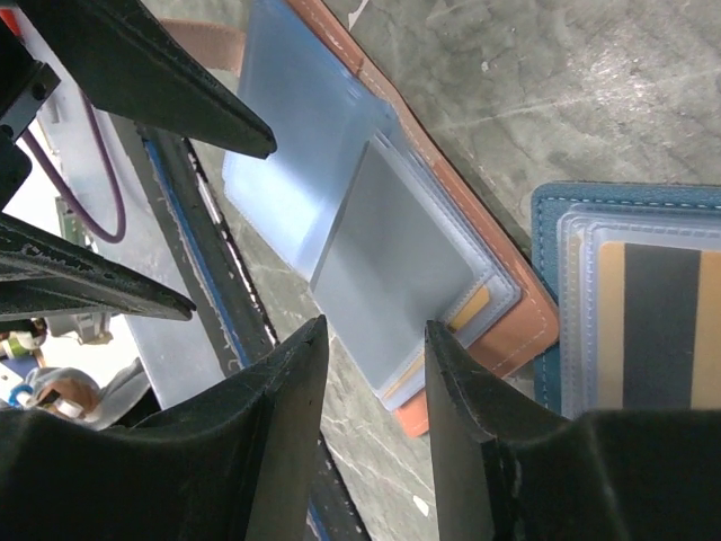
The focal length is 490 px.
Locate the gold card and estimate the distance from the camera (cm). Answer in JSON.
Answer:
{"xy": [465, 310], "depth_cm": 13.9}

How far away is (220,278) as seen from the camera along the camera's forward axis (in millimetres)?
337

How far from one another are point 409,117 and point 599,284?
7.7 centimetres

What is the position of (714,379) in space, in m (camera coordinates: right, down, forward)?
(0.065, 0.020, 0.085)

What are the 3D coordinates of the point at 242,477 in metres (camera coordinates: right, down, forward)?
(-0.015, 0.027, 0.064)

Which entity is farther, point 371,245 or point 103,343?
point 103,343

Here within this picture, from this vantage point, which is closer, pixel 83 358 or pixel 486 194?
pixel 486 194

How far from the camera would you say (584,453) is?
0.101ft

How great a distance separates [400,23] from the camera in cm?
13.9

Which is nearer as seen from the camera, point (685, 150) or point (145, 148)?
point (685, 150)

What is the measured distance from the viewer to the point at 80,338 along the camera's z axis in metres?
1.028

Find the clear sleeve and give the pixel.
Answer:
(493, 283)

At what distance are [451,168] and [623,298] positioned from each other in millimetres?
61

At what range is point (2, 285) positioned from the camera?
157 mm

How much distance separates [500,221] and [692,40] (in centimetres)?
6.1

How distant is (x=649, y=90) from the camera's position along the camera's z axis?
9.3 cm

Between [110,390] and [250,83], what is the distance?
1070mm

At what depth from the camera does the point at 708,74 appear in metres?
0.084

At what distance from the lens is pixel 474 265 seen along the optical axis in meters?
0.131
